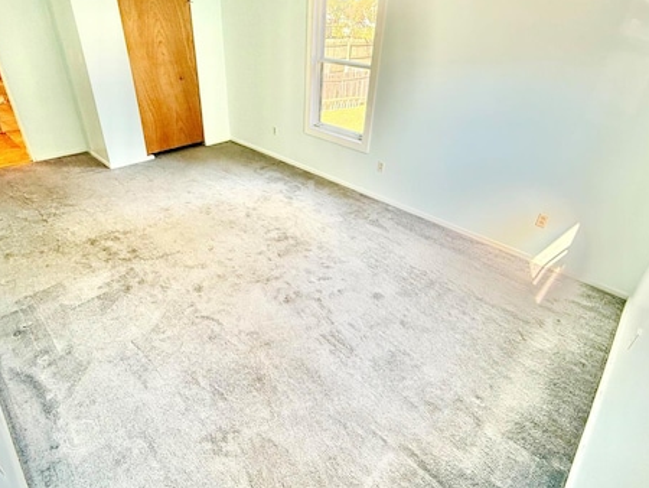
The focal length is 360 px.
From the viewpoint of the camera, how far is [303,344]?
84.9 inches

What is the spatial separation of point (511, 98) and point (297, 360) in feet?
7.90

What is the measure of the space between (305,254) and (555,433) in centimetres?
187

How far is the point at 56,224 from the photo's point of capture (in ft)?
10.1

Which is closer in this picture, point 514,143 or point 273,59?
point 514,143

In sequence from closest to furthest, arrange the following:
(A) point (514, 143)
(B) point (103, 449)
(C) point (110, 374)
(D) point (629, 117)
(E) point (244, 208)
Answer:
(B) point (103, 449)
(C) point (110, 374)
(D) point (629, 117)
(A) point (514, 143)
(E) point (244, 208)

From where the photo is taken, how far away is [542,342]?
90.8 inches

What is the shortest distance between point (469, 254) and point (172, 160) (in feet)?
11.8

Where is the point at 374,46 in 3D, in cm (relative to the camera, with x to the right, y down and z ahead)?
(44, -180, 322)

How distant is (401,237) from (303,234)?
34.3 inches

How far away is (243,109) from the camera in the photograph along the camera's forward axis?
482 cm

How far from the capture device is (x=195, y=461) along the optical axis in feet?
5.20

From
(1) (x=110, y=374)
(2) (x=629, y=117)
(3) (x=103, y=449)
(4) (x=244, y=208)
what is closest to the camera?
(3) (x=103, y=449)

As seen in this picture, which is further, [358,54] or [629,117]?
[358,54]

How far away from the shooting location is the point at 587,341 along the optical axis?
2.35m

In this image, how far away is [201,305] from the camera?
7.76ft

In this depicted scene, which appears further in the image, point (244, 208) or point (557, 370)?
point (244, 208)

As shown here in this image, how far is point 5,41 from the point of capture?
3513 millimetres

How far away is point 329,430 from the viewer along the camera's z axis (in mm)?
1741

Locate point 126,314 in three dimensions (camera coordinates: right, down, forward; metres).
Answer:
(-1.27, 0.44, 2.26)

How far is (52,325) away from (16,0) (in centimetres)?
361

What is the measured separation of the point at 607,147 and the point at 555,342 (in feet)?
4.37

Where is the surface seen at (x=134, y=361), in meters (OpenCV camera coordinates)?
(-1.05, 0.64, 1.97)
